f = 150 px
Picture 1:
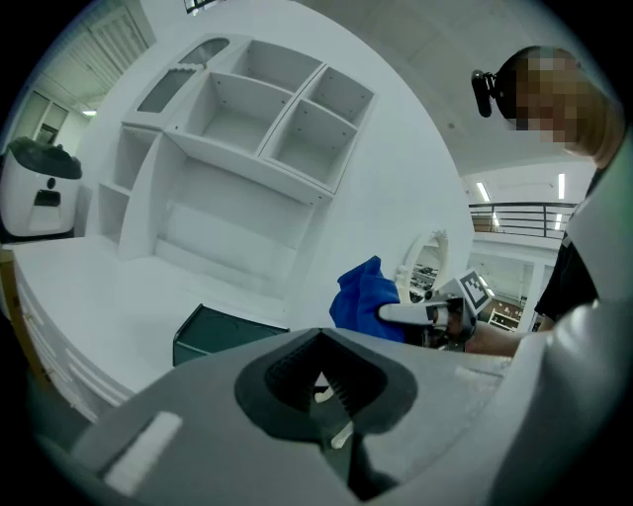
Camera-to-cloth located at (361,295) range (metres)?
0.197
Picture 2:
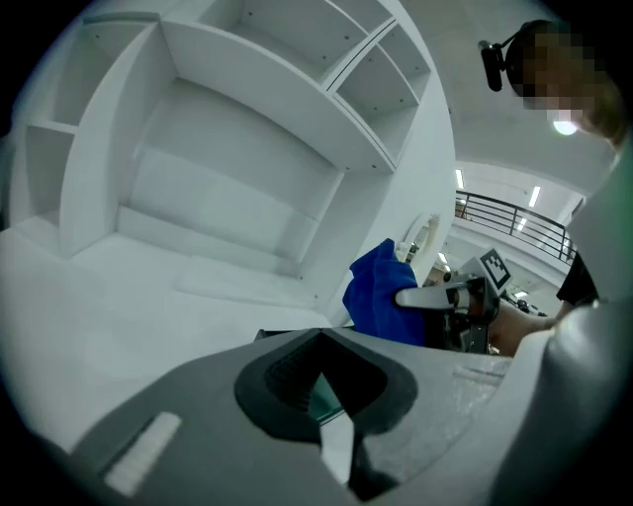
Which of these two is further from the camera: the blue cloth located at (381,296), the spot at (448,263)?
spot at (448,263)
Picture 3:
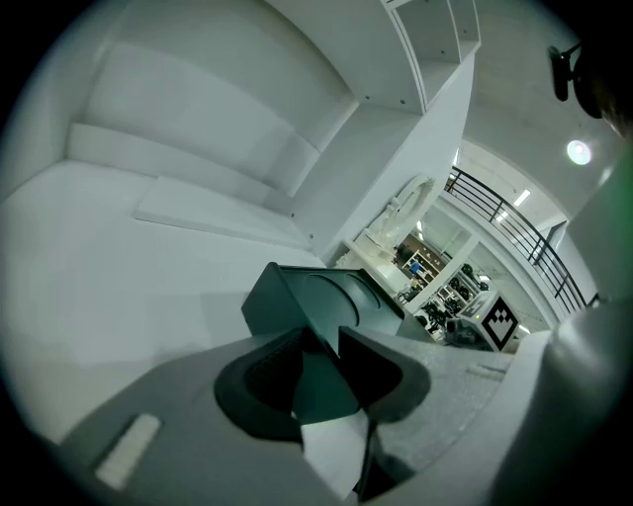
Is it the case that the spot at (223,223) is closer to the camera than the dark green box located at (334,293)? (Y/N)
N
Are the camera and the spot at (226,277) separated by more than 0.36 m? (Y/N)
N
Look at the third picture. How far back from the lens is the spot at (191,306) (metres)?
0.126
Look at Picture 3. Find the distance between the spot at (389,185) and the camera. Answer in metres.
0.836
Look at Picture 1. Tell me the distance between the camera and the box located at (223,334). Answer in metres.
0.267
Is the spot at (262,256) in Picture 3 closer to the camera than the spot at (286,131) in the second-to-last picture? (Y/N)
Y
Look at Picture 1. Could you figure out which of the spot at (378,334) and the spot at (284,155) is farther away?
spot at (284,155)
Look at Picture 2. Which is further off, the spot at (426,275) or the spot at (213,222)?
spot at (426,275)
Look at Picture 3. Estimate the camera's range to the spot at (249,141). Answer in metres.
0.331
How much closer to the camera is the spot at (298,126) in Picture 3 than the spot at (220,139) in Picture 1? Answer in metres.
0.180
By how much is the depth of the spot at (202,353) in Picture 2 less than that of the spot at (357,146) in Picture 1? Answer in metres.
0.317
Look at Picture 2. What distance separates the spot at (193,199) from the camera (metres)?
0.370
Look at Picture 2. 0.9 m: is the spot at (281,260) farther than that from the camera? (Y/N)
N
